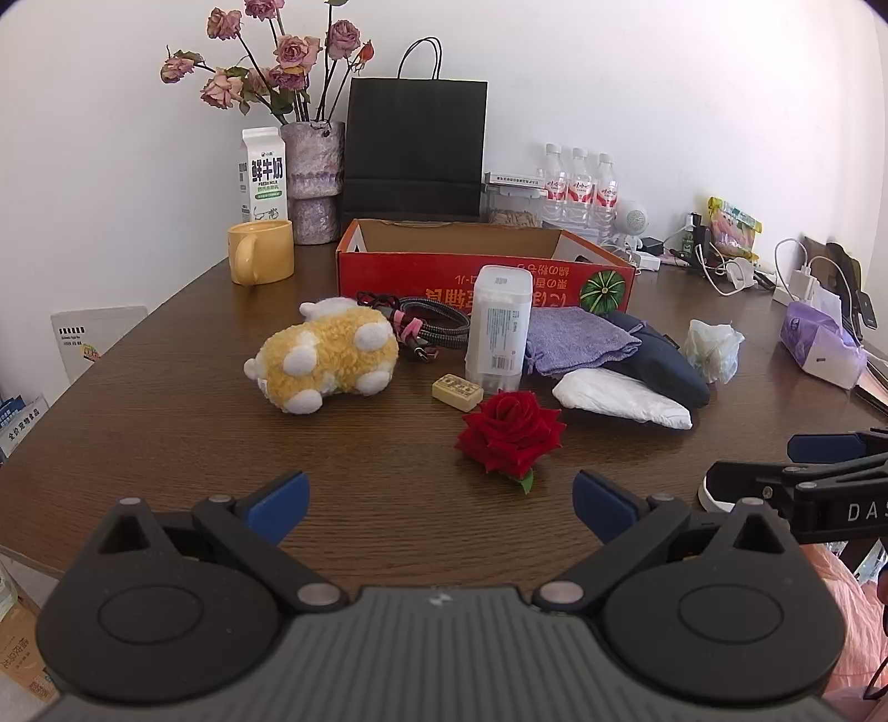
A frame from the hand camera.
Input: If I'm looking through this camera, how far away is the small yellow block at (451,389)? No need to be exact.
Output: 289 millimeters
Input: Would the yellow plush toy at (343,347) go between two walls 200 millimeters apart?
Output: yes
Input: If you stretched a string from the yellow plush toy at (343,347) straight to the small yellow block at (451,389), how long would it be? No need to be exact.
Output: 80 millimeters
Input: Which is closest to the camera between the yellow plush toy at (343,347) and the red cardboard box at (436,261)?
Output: the yellow plush toy
